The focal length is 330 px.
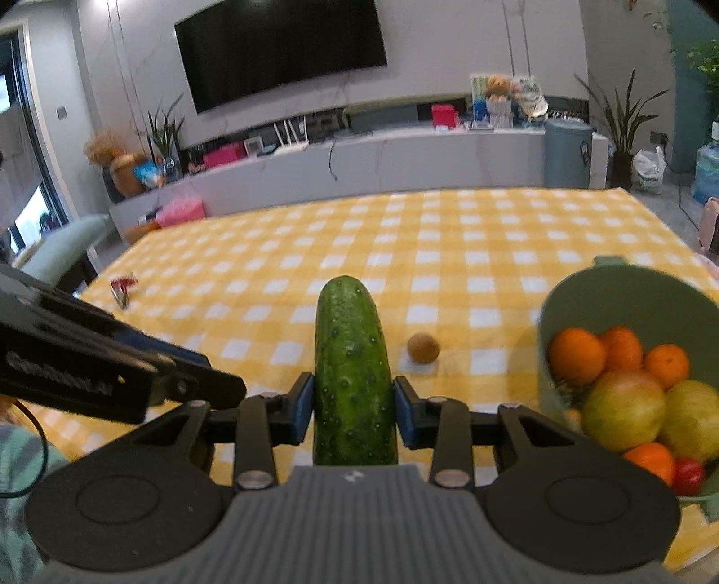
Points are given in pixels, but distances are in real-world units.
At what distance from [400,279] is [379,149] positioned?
4.771 ft

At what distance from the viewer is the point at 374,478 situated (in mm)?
54

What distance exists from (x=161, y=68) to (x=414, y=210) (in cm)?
231.5

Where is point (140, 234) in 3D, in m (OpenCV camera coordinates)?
(-1.502, -0.469, 1.982)

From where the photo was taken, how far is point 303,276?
1.432 feet

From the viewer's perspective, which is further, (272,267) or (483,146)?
(483,146)

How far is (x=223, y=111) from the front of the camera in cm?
184.0

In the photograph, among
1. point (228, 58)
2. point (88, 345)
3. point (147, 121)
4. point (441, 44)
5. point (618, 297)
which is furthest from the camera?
point (147, 121)

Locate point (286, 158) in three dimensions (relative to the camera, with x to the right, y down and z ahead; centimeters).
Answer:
(-38.0, -79.6, 172.8)

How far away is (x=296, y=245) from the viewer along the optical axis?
516 mm

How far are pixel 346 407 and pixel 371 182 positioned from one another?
1769 mm

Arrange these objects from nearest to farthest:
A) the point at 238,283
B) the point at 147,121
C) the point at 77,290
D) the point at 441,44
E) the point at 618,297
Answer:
the point at 618,297
the point at 238,283
the point at 77,290
the point at 441,44
the point at 147,121

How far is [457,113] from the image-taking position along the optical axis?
1655 millimetres

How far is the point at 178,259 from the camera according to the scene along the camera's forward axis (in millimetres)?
579

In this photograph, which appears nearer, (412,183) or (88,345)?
(88,345)

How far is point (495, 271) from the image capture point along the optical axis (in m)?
0.372

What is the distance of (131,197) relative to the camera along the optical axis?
2.074 m

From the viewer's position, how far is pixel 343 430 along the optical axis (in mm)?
118

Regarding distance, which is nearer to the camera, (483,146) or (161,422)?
(161,422)

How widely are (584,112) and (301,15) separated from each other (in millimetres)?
1733

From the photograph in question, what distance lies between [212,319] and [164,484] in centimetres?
38.0

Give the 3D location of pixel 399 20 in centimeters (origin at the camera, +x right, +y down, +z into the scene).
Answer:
(23.9, -153.4, 134.7)

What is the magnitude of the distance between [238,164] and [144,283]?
5.138 feet
